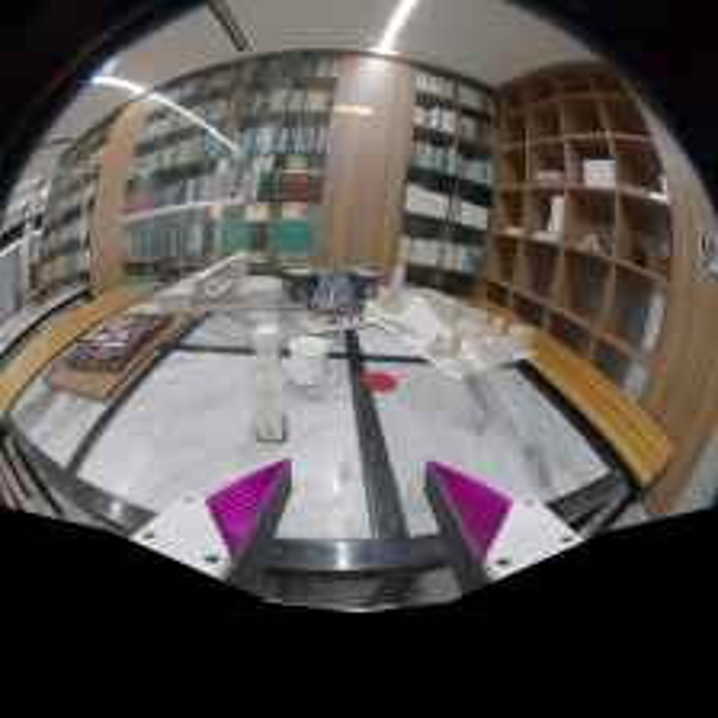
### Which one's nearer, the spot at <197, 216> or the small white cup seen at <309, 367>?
the small white cup seen at <309, 367>

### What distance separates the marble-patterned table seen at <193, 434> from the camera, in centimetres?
44.7 cm

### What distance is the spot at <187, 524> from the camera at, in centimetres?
7.4 cm

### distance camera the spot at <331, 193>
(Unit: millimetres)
2173 mm

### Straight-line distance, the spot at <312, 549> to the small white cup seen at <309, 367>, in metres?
0.399 m

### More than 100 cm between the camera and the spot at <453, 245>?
yes

